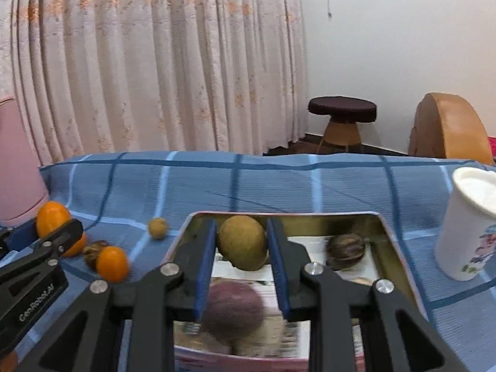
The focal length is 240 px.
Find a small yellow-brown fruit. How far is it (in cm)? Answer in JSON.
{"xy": [158, 227], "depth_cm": 26.9}
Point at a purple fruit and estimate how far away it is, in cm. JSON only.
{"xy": [233, 307], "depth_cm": 13.7}
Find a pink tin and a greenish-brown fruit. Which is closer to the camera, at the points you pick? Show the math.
Pink tin: pixel (388, 233), depth ≈ 18.1 cm
Greenish-brown fruit: pixel (243, 242), depth ≈ 10.3 cm
Comparison: 10.3 < 18.1
Closer to the camera: greenish-brown fruit
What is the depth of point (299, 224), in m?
0.24
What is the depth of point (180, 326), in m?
0.16
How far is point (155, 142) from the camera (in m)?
1.26
